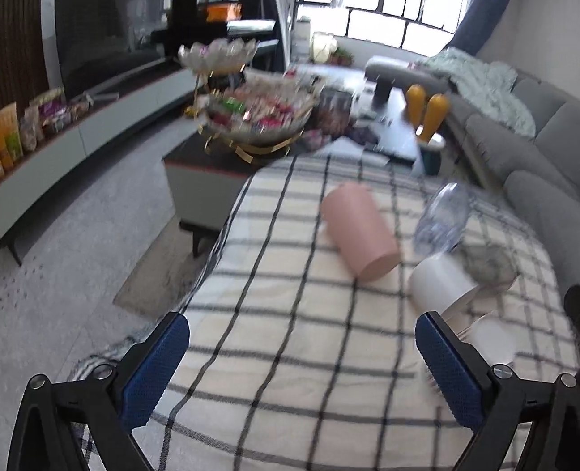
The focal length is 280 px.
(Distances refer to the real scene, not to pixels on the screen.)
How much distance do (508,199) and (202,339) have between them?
1.24 m

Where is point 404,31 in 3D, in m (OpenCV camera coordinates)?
(1.834, -3.373, 3.313)

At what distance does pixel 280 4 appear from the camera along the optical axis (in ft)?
7.95

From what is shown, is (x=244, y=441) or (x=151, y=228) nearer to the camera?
(x=244, y=441)

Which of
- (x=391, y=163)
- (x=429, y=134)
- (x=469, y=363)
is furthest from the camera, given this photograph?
(x=429, y=134)

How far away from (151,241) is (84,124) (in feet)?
2.58

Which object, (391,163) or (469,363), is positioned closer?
(469,363)

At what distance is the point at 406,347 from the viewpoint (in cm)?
26.4

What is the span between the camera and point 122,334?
2.352 ft

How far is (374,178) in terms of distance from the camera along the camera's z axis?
48.6 cm

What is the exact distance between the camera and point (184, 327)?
0.332 feet

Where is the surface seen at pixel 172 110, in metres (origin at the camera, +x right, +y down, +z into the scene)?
(-0.979, -1.026, 1.959)

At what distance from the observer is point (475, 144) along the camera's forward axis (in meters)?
1.26

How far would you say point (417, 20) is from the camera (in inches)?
121.56

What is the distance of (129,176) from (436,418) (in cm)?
160.0

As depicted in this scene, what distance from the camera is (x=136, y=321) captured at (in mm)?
756

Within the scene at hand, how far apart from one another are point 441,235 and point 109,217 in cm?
129.2

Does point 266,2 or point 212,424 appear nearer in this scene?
point 212,424

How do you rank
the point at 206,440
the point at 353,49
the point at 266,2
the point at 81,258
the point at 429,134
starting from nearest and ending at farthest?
the point at 206,440, the point at 81,258, the point at 429,134, the point at 266,2, the point at 353,49

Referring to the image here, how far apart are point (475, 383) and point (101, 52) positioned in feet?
7.05

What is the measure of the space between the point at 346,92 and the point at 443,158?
1306 mm

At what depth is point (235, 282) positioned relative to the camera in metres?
0.31

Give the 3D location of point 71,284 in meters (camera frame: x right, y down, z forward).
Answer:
(-0.857, 0.190, 0.814)
